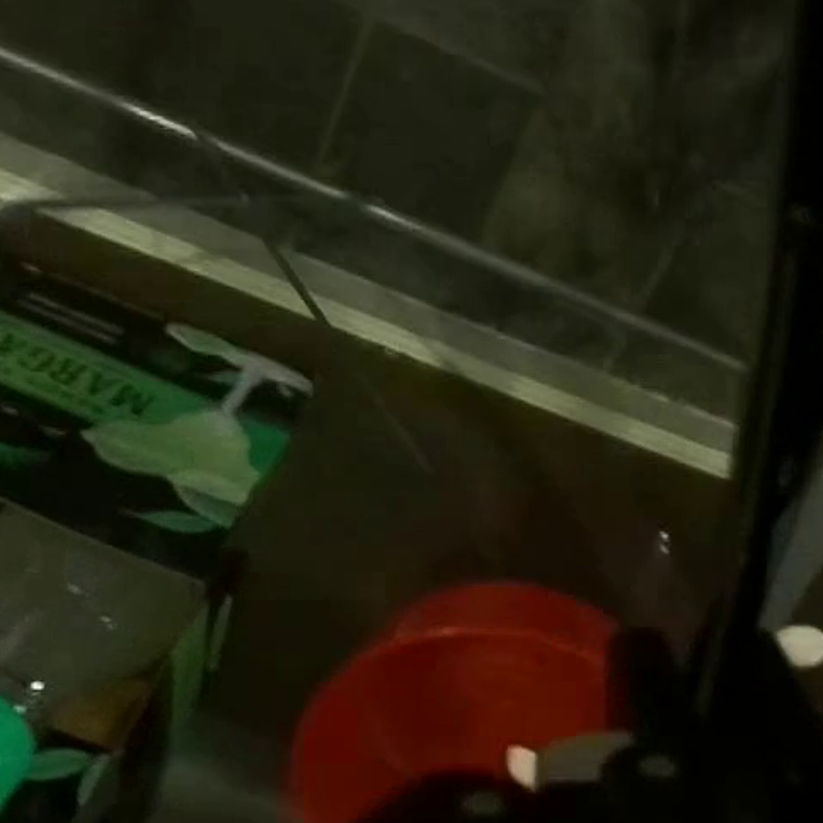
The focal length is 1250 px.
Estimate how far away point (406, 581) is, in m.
0.40
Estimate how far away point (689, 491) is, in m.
0.38
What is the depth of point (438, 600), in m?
0.38
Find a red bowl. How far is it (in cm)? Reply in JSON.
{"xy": [442, 680], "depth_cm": 39.4}
